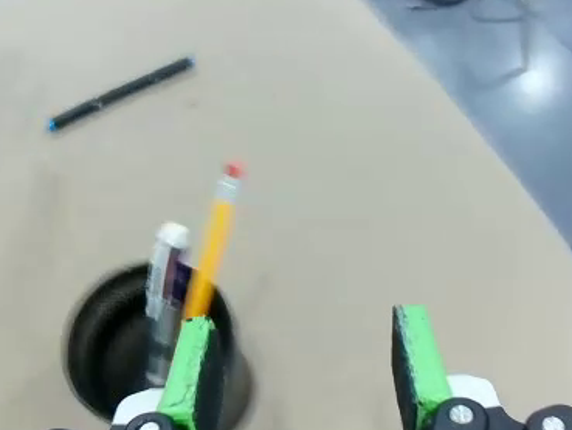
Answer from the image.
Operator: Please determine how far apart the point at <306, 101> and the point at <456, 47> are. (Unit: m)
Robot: 1.245 metres.
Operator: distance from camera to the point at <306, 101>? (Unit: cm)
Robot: 43.4 centimetres.
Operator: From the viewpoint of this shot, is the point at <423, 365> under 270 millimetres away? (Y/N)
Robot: Y.
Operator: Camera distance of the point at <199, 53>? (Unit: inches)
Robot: 18.2 inches.
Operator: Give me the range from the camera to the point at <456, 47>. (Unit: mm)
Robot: 1517 millimetres.
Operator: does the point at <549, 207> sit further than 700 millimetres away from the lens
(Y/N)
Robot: Y.
